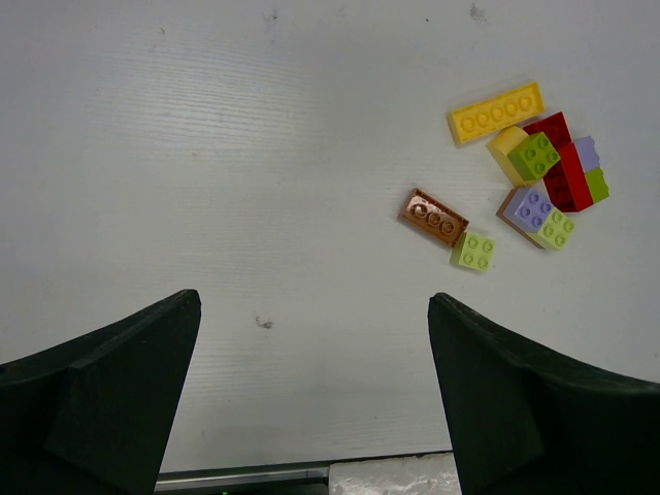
Judged from the camera's view, is the sentence 'the small lime brick @ (472, 253) is not on the gripper's left' false or true?
[A] true [B] false
[A]
Pushing the small lime brick @ (472, 253) from its right side in the image, would it travel toward the middle or the edge of the photo?
[A] the edge [B] the middle
[B]
